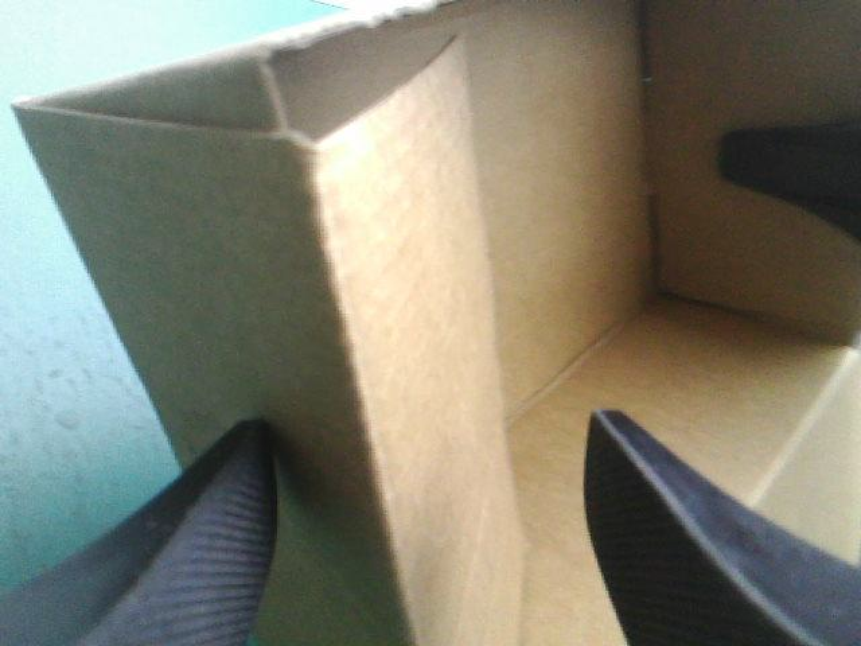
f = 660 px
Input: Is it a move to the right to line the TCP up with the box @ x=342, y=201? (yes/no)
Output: No
